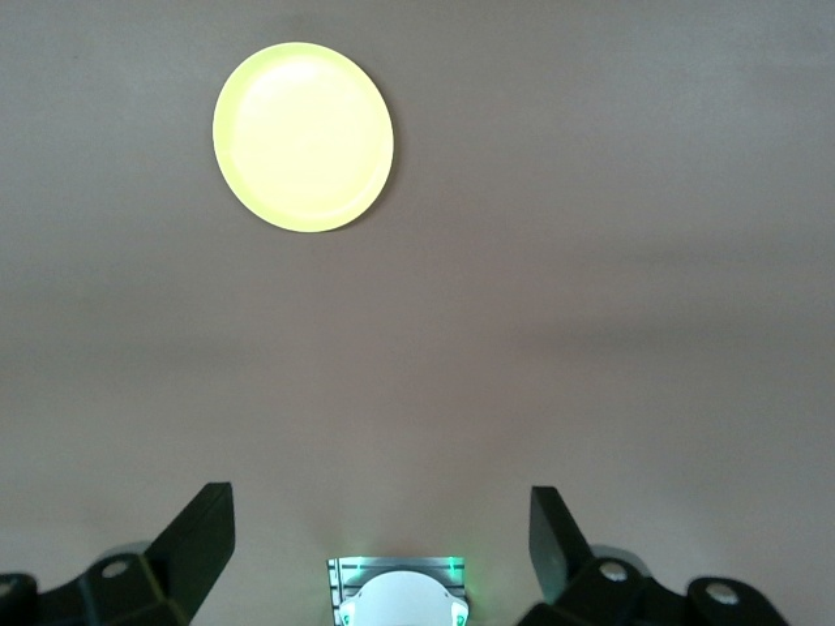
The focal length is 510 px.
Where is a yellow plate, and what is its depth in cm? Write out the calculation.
Position in the image: (303, 133)
Endpoints: (235, 69), (370, 204)
Size in pixels = sqrt((370 - 235)^2 + (204 - 69)^2) = 191 px
Real size ≈ 18.9 cm
Distance = focal length * real size / size in pixels = 510 * 18.9 / 191 = 50.5 cm
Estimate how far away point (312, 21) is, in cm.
50.1
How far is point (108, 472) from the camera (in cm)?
67.1
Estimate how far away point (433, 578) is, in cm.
72.6
